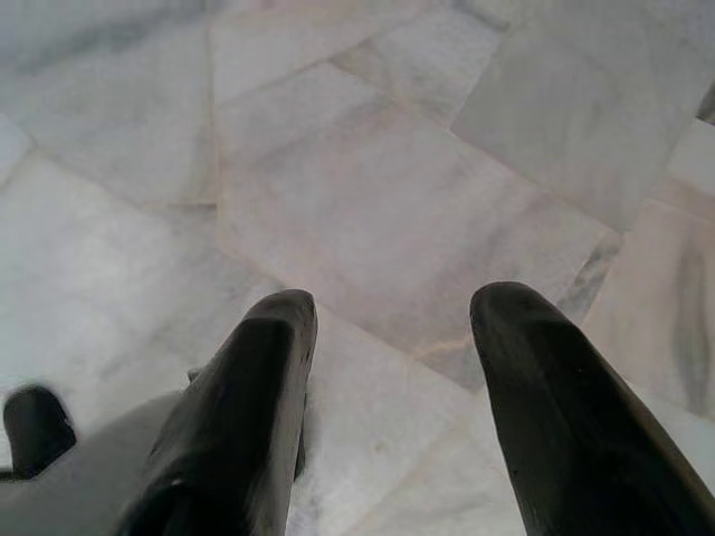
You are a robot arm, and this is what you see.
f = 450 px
depth diff the spot at x=39, y=276 - the spot at x=303, y=307 - 53.1cm
the spot at x=331, y=294 range from camera - 64.3cm
the spot at x=80, y=306 distance from lens - 62.2cm
line length the spot at x=43, y=122 to the spot at x=303, y=307 - 73.8cm
the spot at x=345, y=165 depth value - 66.5cm
the spot at x=43, y=122 distance from viewpoint - 64.2cm
the spot at x=231, y=289 z distance from camera - 63.6cm
distance between the spot at x=39, y=276 and the spot at x=345, y=165 - 46.0cm
